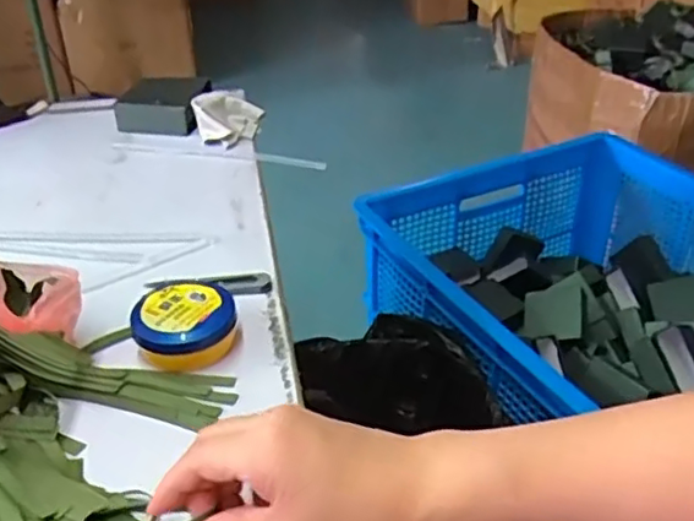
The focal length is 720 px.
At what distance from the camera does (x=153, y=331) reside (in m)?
0.496

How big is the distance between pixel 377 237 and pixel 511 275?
0.284 metres

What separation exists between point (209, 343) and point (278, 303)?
7.8cm

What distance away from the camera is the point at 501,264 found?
129.2cm

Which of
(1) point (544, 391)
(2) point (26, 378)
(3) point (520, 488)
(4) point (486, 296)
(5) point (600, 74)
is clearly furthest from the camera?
(5) point (600, 74)

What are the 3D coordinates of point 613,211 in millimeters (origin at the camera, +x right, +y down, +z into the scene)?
(515, -94, 1373)

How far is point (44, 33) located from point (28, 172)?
1956 mm

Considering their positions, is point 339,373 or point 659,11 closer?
point 339,373

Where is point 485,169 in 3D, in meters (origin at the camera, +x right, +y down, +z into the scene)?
(0.241, -0.158, 1.245)

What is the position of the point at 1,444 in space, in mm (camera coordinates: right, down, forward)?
(-207, 110, 438)

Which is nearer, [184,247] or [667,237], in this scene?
[184,247]

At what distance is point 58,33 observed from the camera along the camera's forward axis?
245.5 cm

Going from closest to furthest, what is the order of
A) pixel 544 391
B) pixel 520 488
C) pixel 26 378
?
1. pixel 520 488
2. pixel 26 378
3. pixel 544 391

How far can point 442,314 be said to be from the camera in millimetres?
1010

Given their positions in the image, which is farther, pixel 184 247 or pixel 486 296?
pixel 486 296

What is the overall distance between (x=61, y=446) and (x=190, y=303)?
0.127m

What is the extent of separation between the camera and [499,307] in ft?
3.817

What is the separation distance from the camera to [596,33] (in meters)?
1.857

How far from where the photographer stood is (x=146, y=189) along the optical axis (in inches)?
28.46

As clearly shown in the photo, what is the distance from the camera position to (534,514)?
1.146 ft

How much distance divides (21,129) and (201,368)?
49.5 cm

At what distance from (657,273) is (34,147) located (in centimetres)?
101.0

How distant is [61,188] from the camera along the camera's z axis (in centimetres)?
72.5
